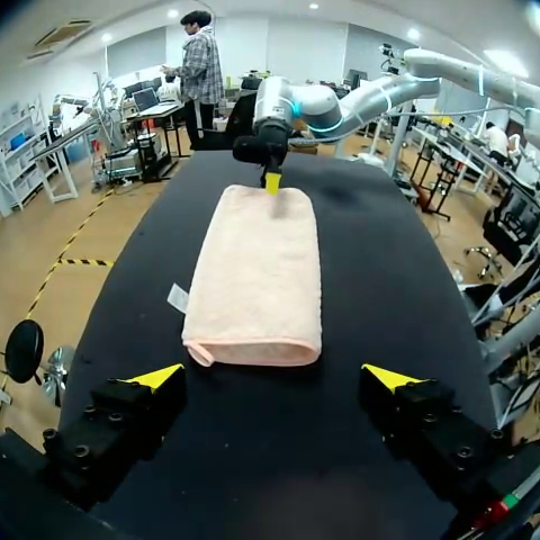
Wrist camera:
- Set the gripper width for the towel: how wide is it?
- 175 millimetres.
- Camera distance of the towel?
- 314 millimetres.
